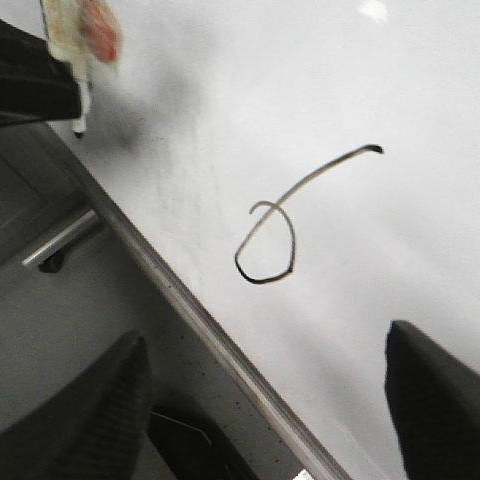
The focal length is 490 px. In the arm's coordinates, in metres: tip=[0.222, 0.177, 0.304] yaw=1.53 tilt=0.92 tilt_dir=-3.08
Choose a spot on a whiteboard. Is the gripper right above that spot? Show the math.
Whiteboard: pixel (448, 232)
Spot straight below the gripper: (314, 461)
Gap right in the image ≈ 0.067 m
Gap up in the image ≈ 0.070 m
Image right, in the arm's axes = (cos(yaw), sin(yaw)) = (cos(1.53), sin(1.53)) = (0.041, 0.999)
Image up, in the arm's axes = (-sin(yaw), cos(yaw)) = (-0.999, 0.041)
Move = gap right × image right + gap up × image up = 0.067 × (0.041, 0.999) + 0.070 × (-0.999, 0.041) = (-0.067, 0.070) m
Goal = tip + move = (0.222, 0.177) + (-0.067, 0.070) = (0.155, 0.247) m
Distance to move = √((-0.067)² + 0.070²) = 0.097 m
Lined up (within 0.02 m)? 0.097 ≥ 0.02, so no
